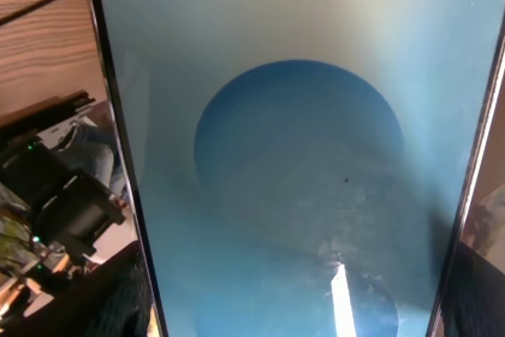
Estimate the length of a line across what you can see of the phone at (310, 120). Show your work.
Physical size ≈ 6.9 cm
Edges: (116, 120), (488, 120)
Size in the image = 488 - 116 = 372 px
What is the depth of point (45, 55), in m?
0.41
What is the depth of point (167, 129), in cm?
7.3
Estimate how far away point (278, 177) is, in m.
0.08
